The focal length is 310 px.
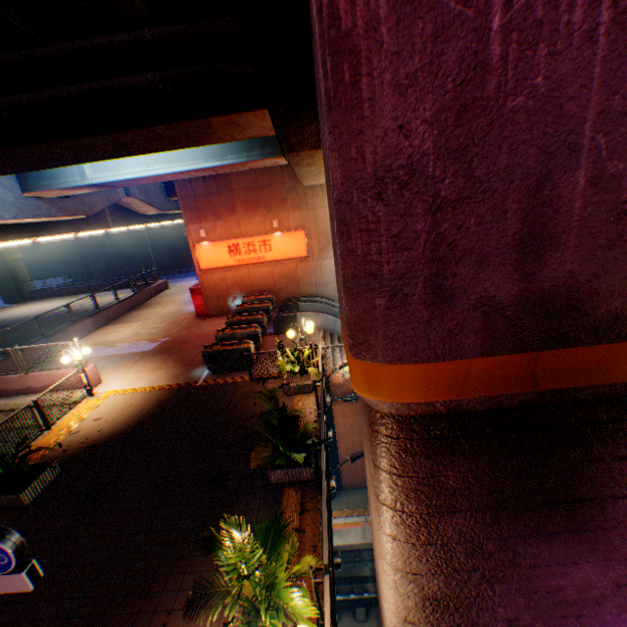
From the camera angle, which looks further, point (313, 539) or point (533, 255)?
point (313, 539)

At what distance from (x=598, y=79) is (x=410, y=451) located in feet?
8.52

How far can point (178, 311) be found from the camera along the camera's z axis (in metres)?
22.9

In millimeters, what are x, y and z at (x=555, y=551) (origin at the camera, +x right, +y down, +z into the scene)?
(2227, 2182, 2879)

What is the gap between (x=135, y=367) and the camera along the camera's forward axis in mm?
14531

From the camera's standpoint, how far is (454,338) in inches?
83.7

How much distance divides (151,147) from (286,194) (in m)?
11.8

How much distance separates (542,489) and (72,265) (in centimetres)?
6153

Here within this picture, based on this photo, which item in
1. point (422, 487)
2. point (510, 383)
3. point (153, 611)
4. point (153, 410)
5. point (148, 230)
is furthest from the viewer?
point (148, 230)

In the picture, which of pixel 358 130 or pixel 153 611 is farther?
pixel 153 611

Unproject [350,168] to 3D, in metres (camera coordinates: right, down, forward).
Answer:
(0.22, -0.88, 1.89)

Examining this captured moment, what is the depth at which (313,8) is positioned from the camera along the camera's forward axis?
1.77 meters

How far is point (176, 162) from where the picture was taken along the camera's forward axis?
10531 mm

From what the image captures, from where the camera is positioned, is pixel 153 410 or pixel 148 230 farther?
pixel 148 230

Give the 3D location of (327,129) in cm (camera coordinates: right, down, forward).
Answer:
(9, -113, 193)

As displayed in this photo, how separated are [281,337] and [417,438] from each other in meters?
13.4

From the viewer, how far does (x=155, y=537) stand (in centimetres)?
651

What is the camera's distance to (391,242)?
6.40 ft

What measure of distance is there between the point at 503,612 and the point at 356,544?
1056cm

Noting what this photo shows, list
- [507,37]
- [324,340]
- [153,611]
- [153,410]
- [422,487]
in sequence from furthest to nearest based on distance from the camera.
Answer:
[324,340], [153,410], [153,611], [422,487], [507,37]

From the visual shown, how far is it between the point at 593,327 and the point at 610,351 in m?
0.24

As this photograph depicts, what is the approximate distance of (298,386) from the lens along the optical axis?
10578 millimetres

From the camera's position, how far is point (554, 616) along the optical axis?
10.5ft
